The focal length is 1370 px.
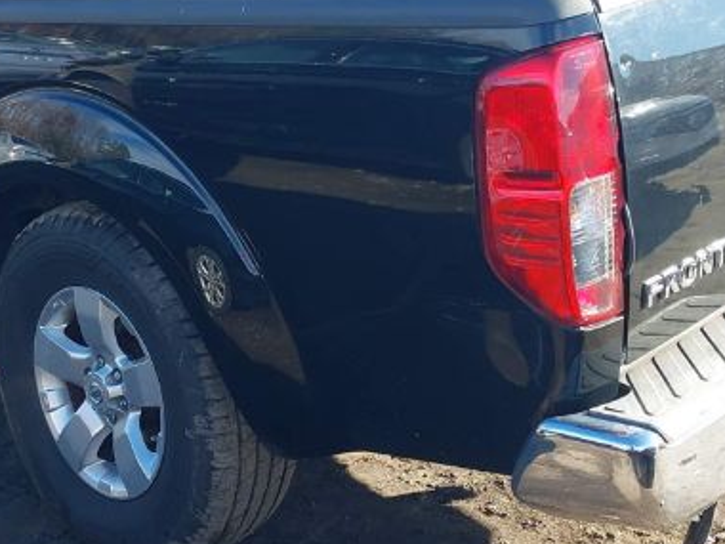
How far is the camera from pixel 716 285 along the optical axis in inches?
110

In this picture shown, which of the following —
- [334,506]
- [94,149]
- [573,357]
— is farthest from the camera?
[334,506]

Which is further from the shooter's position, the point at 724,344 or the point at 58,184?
the point at 58,184

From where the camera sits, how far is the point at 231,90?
2.82m

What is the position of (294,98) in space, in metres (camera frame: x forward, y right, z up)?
(2.70, -0.13, 0.34)

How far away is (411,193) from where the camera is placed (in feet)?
8.43

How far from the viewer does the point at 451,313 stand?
8.52 ft

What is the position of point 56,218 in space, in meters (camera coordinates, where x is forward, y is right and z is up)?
(3.36, -0.76, 0.13)

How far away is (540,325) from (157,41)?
3.52ft

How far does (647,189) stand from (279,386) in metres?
0.91

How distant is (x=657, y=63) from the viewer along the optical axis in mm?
2530

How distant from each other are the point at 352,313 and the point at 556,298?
474 millimetres

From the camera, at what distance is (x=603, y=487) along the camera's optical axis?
2.46 metres

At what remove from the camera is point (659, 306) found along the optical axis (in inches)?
104

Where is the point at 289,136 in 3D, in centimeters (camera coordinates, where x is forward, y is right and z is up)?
(274, -15, 27)

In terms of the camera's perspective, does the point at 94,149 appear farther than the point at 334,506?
No

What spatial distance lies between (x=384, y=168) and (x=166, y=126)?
2.05 feet

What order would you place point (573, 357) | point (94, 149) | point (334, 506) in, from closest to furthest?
point (573, 357), point (94, 149), point (334, 506)

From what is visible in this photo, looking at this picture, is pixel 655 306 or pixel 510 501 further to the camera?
pixel 510 501

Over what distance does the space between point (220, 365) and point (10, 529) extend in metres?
1.08

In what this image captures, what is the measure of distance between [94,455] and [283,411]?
0.73m

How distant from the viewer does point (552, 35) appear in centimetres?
237

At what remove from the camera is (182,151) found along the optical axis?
9.73 ft
